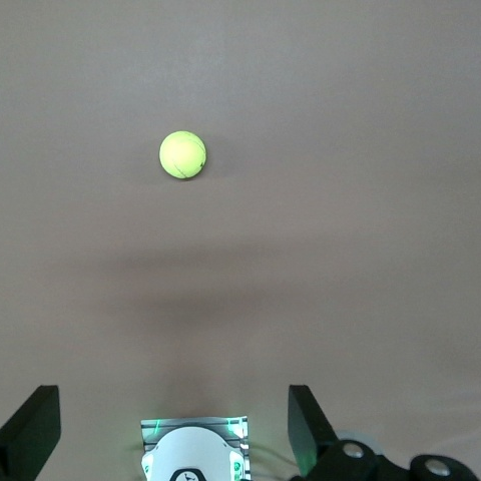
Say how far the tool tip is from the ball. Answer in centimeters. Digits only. 41.3
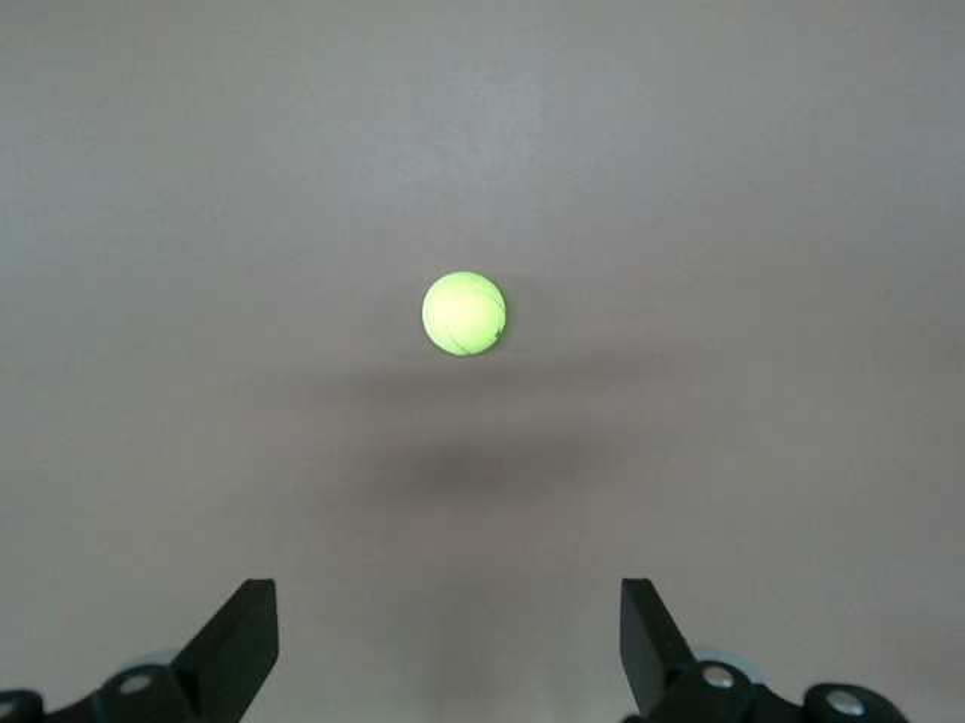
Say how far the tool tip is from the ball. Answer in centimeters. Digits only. 30.1
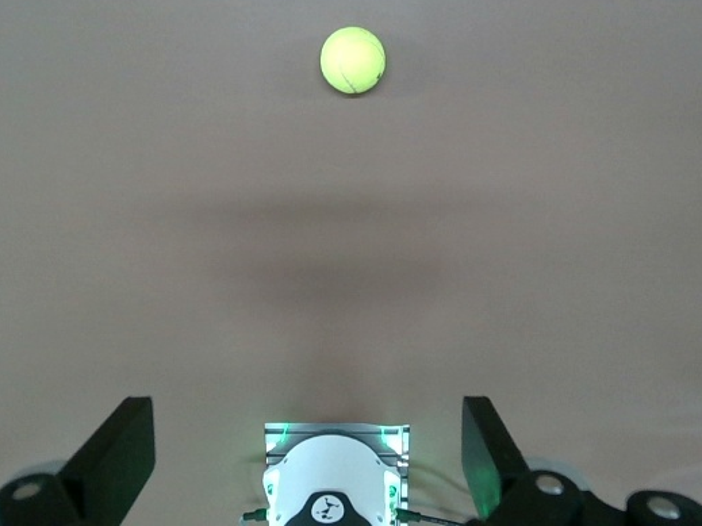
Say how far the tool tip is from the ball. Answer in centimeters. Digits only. 40.8
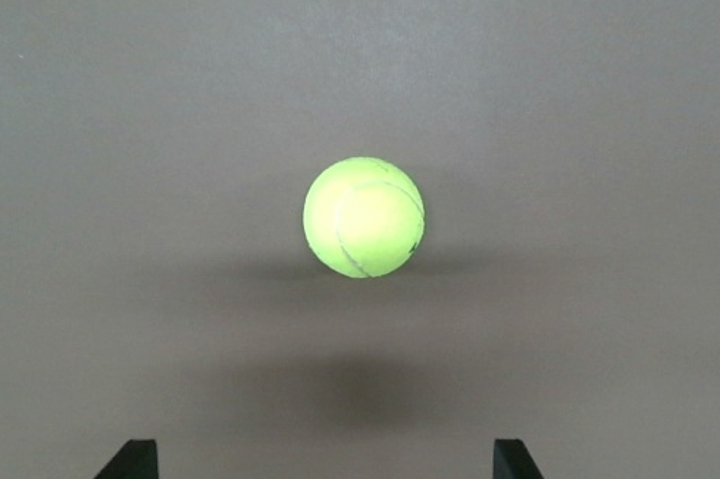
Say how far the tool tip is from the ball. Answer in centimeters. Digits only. 15.1
